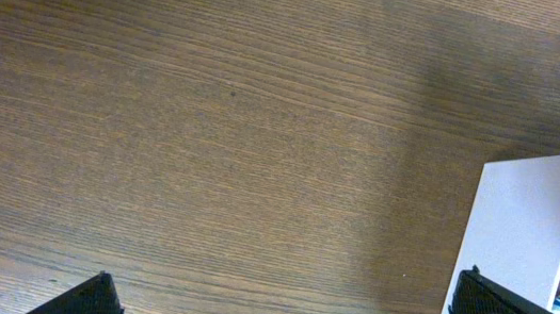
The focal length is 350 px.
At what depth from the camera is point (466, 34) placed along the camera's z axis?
10.81 inches

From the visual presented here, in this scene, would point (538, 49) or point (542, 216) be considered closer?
point (542, 216)

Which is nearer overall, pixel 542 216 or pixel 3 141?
pixel 542 216

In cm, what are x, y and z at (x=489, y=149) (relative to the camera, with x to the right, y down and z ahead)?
(16.4, -0.6, 26.6)

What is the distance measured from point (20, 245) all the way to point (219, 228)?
148 millimetres

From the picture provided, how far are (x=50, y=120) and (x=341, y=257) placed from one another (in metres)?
0.245

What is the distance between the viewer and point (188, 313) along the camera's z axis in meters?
0.254

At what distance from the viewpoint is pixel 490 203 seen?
0.240m

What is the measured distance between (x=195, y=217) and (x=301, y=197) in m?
0.081

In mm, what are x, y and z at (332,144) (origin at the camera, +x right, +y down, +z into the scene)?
(40, -10, 266)

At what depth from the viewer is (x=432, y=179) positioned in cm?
26.4

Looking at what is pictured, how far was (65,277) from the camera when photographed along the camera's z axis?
0.257 m

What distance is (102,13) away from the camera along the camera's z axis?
27.5cm

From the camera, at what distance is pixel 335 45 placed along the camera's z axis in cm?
27.3

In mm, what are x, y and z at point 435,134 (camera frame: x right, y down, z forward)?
(122, -17, 267)

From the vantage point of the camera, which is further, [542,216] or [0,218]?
[0,218]

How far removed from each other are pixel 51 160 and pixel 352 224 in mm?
233

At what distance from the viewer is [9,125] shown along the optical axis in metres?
0.267

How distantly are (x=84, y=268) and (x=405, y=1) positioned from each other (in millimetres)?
323

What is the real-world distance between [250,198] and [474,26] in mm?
225

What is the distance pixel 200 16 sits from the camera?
27.5 cm
